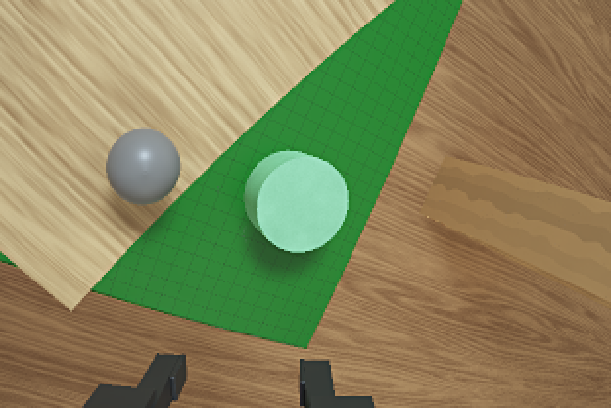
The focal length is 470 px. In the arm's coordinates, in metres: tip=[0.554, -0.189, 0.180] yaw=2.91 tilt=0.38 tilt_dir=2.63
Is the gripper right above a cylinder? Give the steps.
Cylinder: at (296, 201)
Going straight down, the gripper lands at: (192, 263)
Offset right in the image ≈ 0.056 m
Offset up in the image ≈ 0.041 m
Image right, in the arm's axes = (cos(yaw), sin(yaw)) = (cos(2.91), sin(2.91)) = (-0.973, 0.230)
Image up, in the arm's axes = (-sin(yaw), cos(yaw)) = (-0.230, -0.973)
Move = offset right × image right + offset up × image up = 0.056 × (-0.973, 0.230) + 0.041 × (-0.230, -0.973) = (-0.064, -0.027) m
Goal = tip + move = (0.554, -0.189) + (-0.064, -0.027) = (0.490, -0.216) m
Distance to move = √((-0.064)² + (-0.027)²) = 0.069 m
Lined up (within 0.02 m)? 0.069 ≥ 0.02, so no
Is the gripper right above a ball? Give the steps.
Ball: at (143, 165)
Going straight down, the gripper lands at: (192, 263)
Offset right in the image ≈ -0.027 m
Offset up in the image ≈ 0.067 m
Image right, in the arm's axes = (cos(yaw), sin(yaw)) = (cos(2.91), sin(2.91)) = (-0.973, 0.230)
Image up, in the arm's axes = (-sin(yaw), cos(yaw)) = (-0.230, -0.973)
Move = offset right × image right + offset up × image up = -0.027 × (-0.973, 0.230) + 0.067 × (-0.230, -0.973) = (0.011, -0.071) m
Goal = tip + move = (0.554, -0.189) + (0.011, -0.071) = (0.565, -0.260) m
Distance to move = √(0.011² + (-0.071)²) = 0.072 m
Lined up (within 0.02 m)? 0.072 ≥ 0.02, so no
